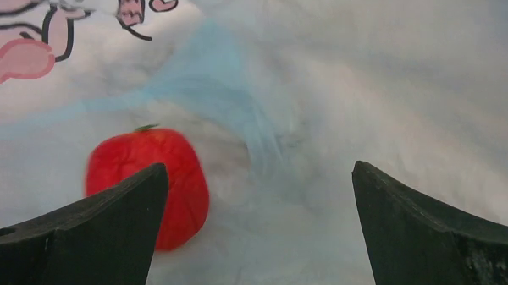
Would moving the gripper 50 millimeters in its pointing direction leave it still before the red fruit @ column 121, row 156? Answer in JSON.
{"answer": false}
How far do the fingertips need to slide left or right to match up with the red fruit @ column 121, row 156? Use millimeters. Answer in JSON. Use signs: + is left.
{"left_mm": 75}
